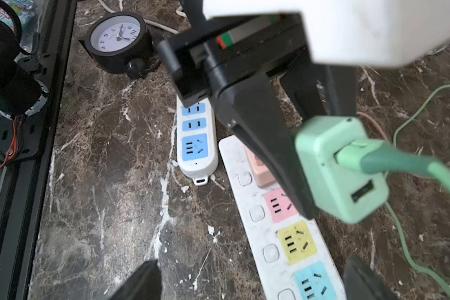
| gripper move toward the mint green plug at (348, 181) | Right by 0.04 meters, then up by 0.02 meters, then forward by 0.03 meters. |
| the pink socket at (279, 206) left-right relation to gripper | Right. |
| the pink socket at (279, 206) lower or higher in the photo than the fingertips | Higher. |
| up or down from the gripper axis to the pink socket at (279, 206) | Down. |
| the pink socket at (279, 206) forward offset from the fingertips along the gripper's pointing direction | 0.17 meters. |
